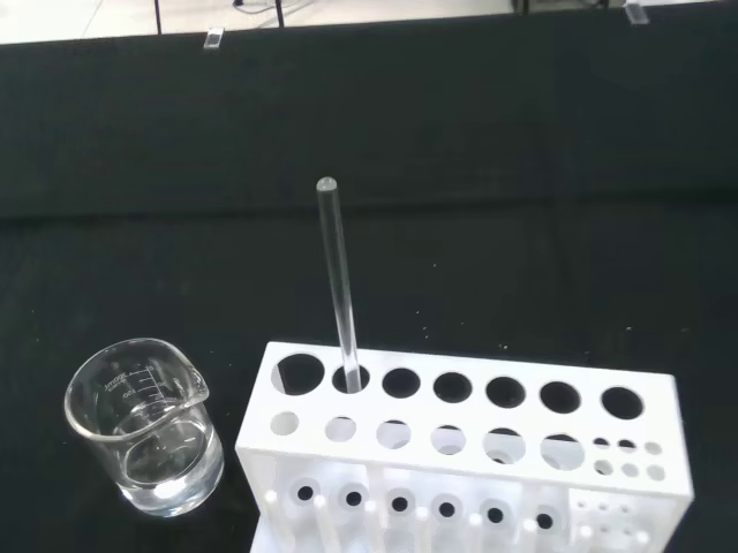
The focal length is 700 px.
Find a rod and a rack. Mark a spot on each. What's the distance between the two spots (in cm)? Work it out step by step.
Rod: at (337, 277), depth: about 30.7 cm
Rack: at (473, 461), depth: about 35.3 cm
Gap across the image: about 11.3 cm
Depth gap = 35.3 - 30.7 = 4.6 cm
Straight-line distance = sqrt(gap across the image^2 + depth gap^2) = sqrt(11.3^2 + 4.6^2) = 12.2 cm
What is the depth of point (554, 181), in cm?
63.1
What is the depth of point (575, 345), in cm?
50.7
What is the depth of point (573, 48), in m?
0.78
